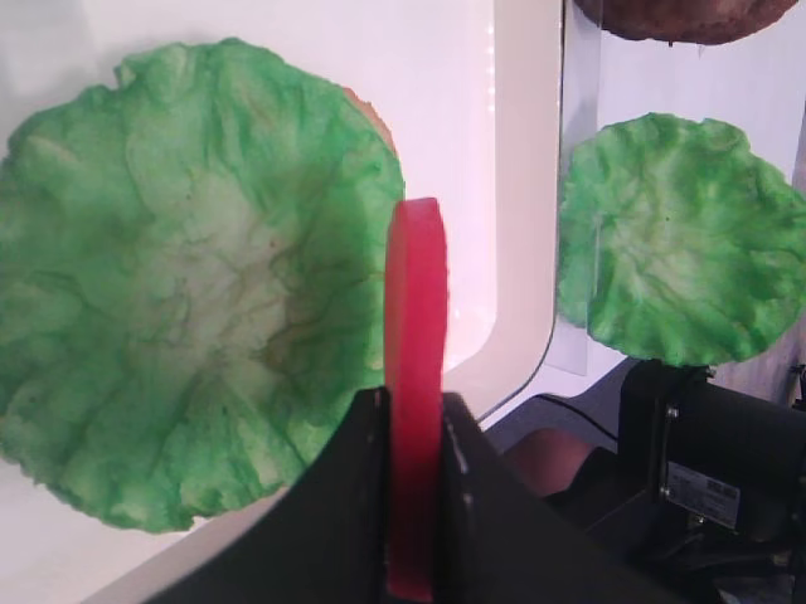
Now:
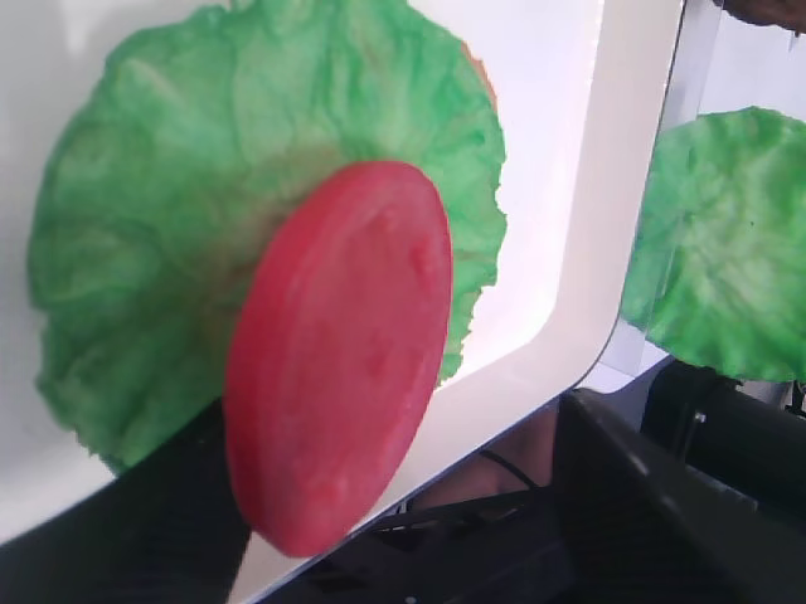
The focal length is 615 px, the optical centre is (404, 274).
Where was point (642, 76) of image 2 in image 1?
[537, 98]
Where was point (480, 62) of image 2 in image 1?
[369, 104]
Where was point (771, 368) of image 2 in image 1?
[710, 352]
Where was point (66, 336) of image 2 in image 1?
[1, 378]
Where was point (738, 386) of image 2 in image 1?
[710, 379]
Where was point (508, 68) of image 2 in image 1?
[409, 105]
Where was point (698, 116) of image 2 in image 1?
[604, 127]
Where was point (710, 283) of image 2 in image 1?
[641, 280]
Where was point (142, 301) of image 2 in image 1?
[68, 342]
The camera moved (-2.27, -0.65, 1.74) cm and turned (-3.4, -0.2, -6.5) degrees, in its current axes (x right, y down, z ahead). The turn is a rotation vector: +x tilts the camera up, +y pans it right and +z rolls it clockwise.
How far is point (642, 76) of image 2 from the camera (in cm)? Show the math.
Same point in image 1: (537, 98)
Lens distortion: small
With the camera's turn undone = (537, 98) rotated by (3.4, 0.2, 6.5) degrees = (563, 74)
Shift in x = 563 - 642 = -79 px
Pixels from centre = 563 - 404 = 159 px
Depth = (focal length * move right - pixels from centre * move ahead) / shift = (615 * (-2.27) - 159 * 1.74) / (-79) = (-1396.05 - 276.66) / (-79) = -1672.71 / (-79) = 21.2 cm
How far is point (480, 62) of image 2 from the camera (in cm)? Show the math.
Same point in image 1: (369, 104)
Lens distortion: small
With the camera's turn undone = (369, 104) rotated by (3.4, 0.2, 6.5) degrees = (392, 61)
Shift in x = 392 - 480 = -88 px
Pixels from centre = 392 - 404 = -12 px
Depth = (focal length * move right - pixels from centre * move ahead) / shift = (615 * (-2.27) - (-12) * 1.74) / (-88) = (-1396.05 - (-20.88)) / (-88) = -1375.17 / (-88) = 15.6 cm
